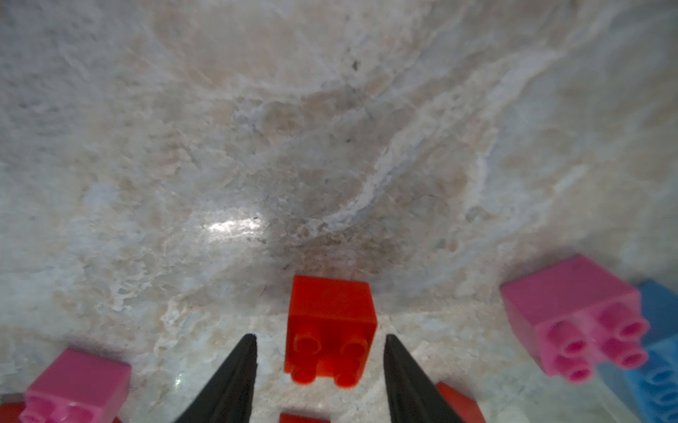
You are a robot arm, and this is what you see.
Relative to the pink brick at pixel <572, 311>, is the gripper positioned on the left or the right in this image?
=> Left.
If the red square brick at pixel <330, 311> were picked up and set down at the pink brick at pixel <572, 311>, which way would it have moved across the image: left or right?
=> Right.
